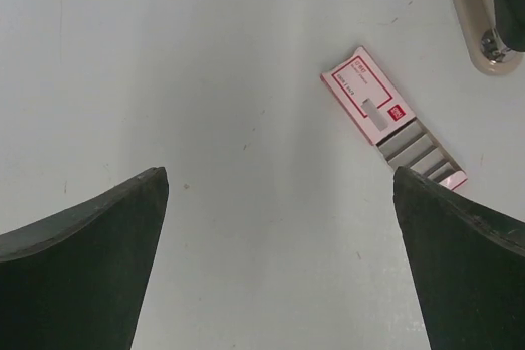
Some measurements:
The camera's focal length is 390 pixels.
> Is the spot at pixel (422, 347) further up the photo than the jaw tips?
No.
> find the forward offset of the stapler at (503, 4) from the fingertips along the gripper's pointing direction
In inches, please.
5.6 in.
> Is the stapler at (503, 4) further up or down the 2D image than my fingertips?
Up.
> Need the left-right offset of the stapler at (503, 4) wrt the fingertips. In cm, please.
14.5 cm to the right.
